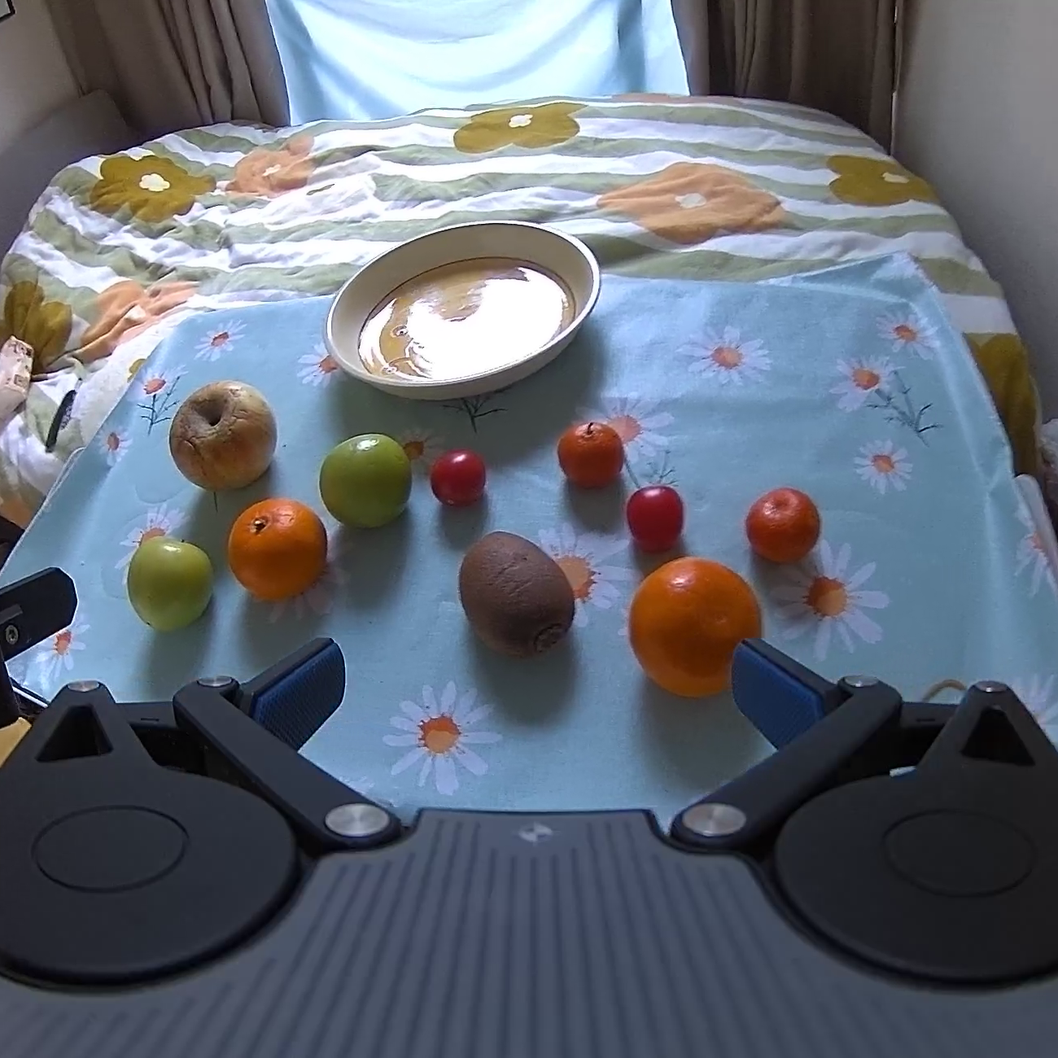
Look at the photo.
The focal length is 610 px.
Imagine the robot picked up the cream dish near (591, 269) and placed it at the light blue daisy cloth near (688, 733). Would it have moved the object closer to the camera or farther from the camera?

Closer.

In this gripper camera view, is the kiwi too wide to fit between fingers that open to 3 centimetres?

Yes.

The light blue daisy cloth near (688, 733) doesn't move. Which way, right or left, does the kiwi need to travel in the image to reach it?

Right.

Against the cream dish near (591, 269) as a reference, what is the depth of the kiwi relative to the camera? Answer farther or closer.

Closer.

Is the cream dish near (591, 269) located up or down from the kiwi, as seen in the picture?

Up.

